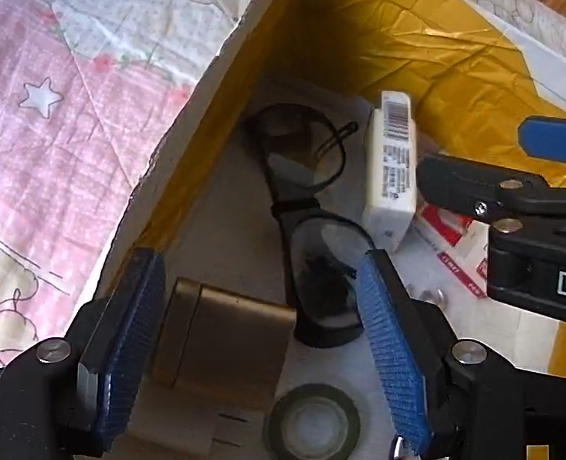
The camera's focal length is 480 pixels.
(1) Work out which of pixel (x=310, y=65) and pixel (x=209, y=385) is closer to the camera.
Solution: Pixel (x=209, y=385)
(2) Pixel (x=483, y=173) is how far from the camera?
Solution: 13.9 cm
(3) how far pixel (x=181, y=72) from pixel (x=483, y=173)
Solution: 21.4 cm
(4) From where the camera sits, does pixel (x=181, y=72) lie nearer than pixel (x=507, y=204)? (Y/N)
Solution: N
